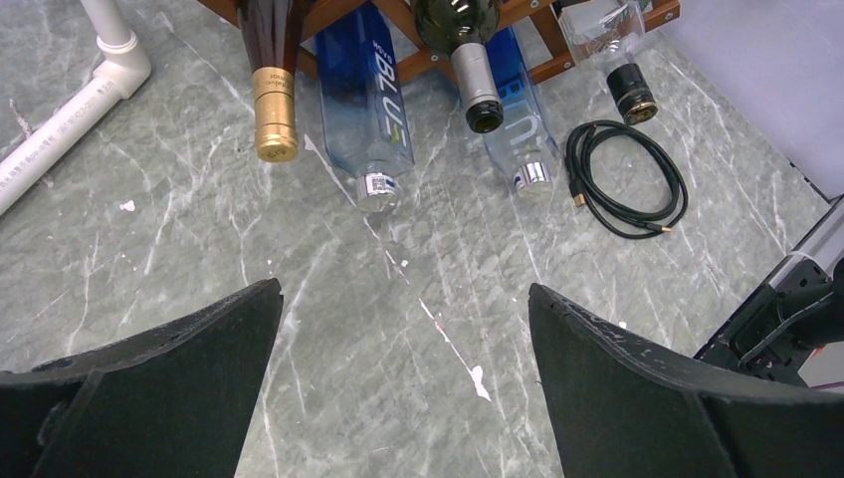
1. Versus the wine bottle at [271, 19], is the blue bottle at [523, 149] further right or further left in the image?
right
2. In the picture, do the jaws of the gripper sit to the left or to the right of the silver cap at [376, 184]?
right
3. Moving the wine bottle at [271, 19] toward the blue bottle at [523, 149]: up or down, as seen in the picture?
down
